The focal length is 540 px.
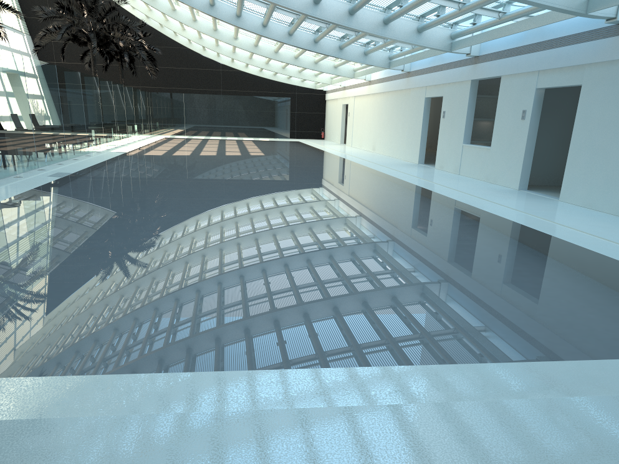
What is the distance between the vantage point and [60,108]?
17.1 metres

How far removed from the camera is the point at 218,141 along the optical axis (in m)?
33.5

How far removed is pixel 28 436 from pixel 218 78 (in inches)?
1520

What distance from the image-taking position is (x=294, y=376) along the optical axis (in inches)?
130

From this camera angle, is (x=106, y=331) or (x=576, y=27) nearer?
(x=106, y=331)

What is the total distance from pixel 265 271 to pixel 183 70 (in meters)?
35.7

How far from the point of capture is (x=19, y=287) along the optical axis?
16.1 ft

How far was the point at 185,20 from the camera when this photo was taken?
26334mm

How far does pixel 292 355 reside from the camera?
11.9ft

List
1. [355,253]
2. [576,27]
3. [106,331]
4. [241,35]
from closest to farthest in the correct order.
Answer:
[106,331] → [355,253] → [576,27] → [241,35]

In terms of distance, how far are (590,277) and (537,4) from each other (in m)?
6.02

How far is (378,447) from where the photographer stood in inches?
98.4

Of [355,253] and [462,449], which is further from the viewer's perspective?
[355,253]

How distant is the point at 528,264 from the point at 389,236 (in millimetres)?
2001

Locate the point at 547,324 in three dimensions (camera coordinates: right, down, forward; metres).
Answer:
(1.96, 0.76, 4.43)

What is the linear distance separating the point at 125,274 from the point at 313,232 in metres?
3.14

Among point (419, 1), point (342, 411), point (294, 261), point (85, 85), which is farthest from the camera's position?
point (85, 85)

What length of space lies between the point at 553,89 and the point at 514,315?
11.4 m

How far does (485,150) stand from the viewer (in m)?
15.5

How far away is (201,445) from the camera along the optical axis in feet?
8.10

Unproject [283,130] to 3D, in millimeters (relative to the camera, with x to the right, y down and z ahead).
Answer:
(-1753, -6809, 39123)

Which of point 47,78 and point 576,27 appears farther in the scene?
point 47,78

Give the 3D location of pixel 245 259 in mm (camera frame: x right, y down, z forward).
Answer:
(-722, 312, 6220)
